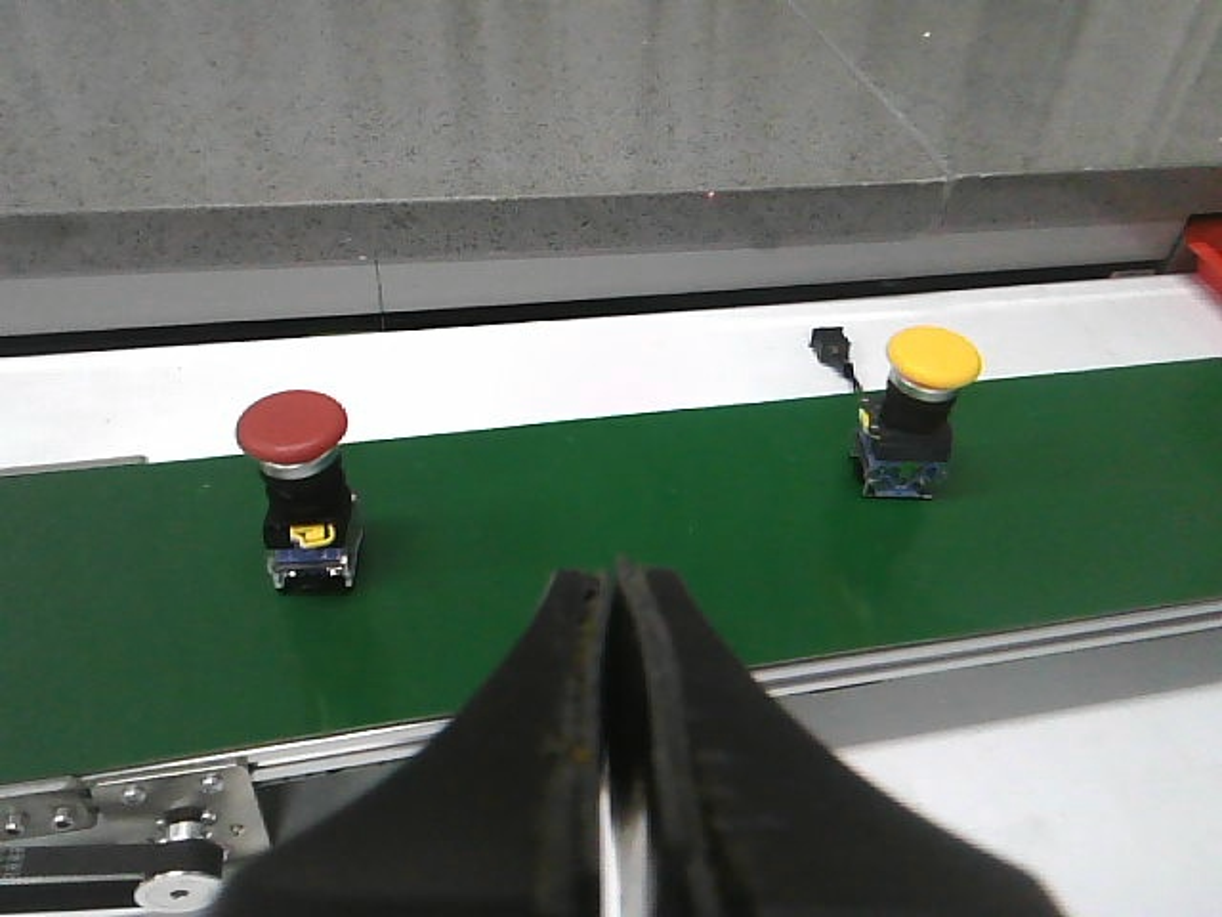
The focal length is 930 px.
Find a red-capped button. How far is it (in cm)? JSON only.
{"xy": [291, 428], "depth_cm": 33.1}
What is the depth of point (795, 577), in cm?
38.9
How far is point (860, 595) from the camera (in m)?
0.384
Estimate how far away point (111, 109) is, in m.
0.615
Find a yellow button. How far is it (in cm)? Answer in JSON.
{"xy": [936, 358], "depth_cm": 39.0}
